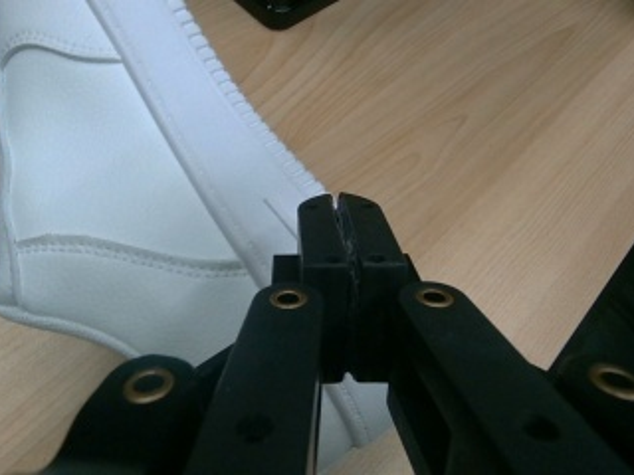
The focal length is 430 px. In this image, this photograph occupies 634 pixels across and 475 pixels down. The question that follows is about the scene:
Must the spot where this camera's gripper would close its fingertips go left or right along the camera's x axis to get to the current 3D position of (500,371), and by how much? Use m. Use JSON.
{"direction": "right", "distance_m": 0.019}

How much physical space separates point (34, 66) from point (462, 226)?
21.0 cm

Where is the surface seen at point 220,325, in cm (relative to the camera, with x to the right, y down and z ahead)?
(-2.7, 2.5, 12.2)

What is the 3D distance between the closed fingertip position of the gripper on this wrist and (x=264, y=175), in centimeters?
3.5

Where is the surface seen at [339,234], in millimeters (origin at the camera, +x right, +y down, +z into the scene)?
(5, -1, 97)

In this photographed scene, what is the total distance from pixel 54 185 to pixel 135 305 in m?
0.048

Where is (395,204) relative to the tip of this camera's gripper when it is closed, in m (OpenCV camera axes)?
(0.037, -0.020, 0.131)

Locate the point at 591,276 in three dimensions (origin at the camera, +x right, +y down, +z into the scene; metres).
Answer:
(0.155, 0.022, 0.246)

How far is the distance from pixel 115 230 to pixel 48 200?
21 mm

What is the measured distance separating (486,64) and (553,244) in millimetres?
138

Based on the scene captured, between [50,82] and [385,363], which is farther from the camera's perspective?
[50,82]

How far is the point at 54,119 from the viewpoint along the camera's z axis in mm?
134

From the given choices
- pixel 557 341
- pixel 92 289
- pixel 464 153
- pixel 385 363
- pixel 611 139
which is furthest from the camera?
pixel 611 139

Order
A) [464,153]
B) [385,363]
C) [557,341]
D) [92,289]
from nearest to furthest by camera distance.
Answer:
1. [385,363]
2. [92,289]
3. [557,341]
4. [464,153]

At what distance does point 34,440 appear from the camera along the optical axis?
0.571 ft

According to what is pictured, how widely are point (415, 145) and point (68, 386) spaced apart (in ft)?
0.729

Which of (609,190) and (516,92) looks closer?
(609,190)

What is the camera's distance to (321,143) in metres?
0.253

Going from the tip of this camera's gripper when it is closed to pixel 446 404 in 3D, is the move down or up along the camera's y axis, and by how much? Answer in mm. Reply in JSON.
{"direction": "down", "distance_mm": 21}

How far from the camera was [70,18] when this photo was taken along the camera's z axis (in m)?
0.130

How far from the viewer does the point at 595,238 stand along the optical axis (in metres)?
0.257

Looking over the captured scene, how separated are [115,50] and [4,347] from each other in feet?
0.460

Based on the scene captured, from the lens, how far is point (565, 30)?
334 millimetres

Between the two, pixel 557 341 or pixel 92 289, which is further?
pixel 557 341

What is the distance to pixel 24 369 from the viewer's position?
18.2 centimetres

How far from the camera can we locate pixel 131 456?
0.049 metres

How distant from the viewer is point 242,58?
10.65 inches
